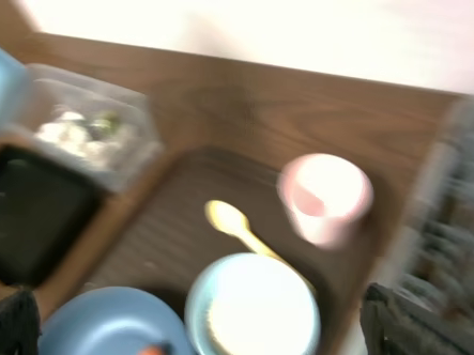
With the gripper as reference, the bowl seen at [244, 271] sits to the right.
To be level with the bowl seen at [244, 271], the gripper must still advance twenty-three centimetres.
